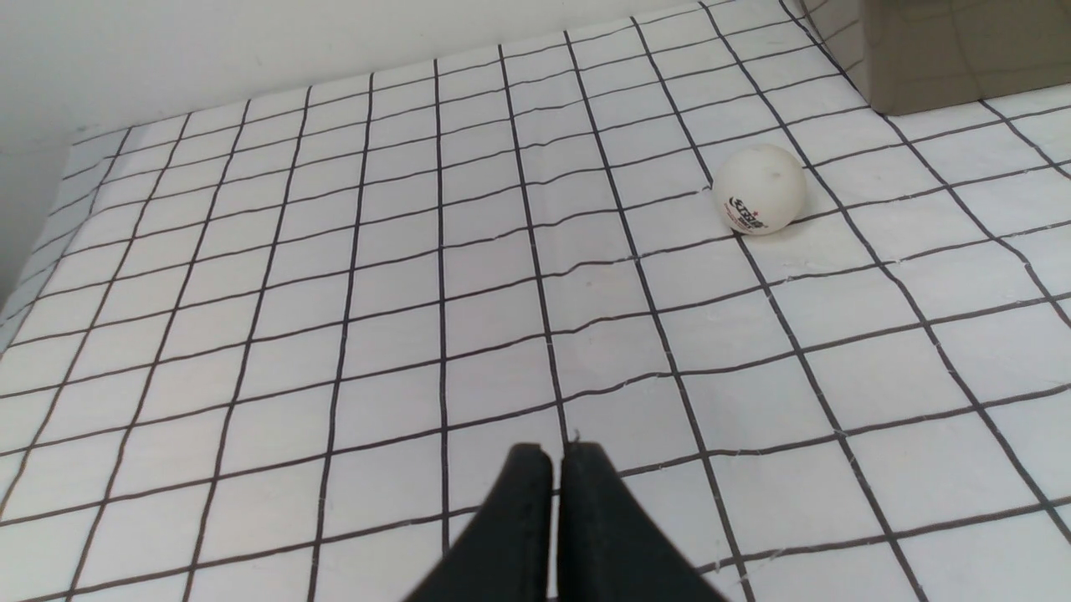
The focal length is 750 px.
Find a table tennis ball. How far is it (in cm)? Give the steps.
Location: (760, 185)
Opposite edges: (741, 150), (780, 228)
Size in the image = √((780 − 741)² + (228 − 150)²) = 87 px
Real size ≈ 3.8 cm
Distance from the camera = focal length × real size ÷ size in the image = 750 × 3.8 ÷ 87 = 32.8 cm
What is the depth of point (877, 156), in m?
0.367
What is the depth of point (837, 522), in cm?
23.8
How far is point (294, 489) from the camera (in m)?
0.285
